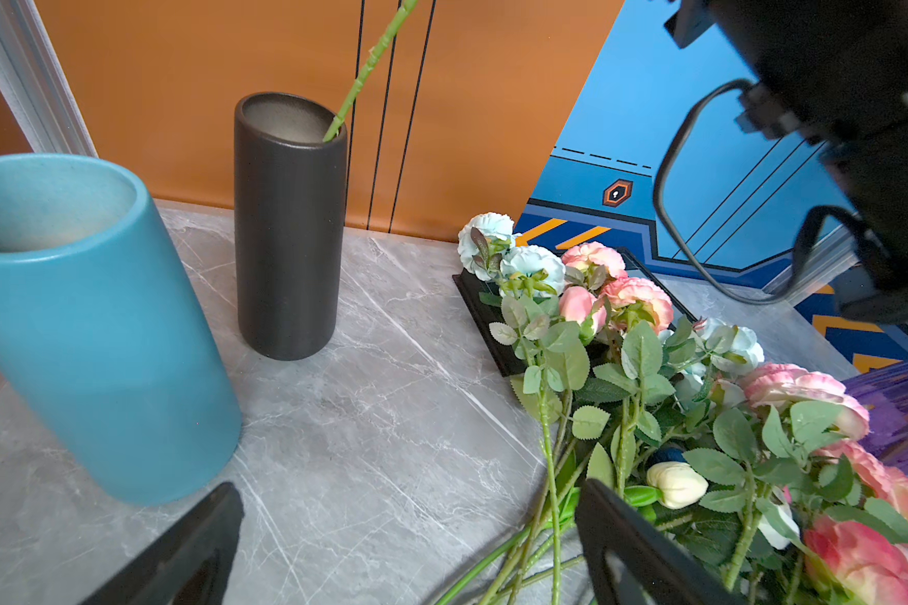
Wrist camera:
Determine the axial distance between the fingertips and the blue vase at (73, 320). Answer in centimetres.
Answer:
Roughly 5.4 centimetres.
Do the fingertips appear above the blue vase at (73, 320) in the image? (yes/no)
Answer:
No.
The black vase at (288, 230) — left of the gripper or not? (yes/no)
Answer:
yes
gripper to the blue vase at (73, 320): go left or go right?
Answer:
Left for the blue vase at (73, 320).
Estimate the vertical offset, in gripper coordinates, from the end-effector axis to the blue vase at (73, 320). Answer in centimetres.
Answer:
It's 2.2 centimetres up.
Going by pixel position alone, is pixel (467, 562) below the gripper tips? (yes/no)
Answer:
Yes.
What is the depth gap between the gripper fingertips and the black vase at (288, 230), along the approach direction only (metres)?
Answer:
Roughly 0.185 metres.
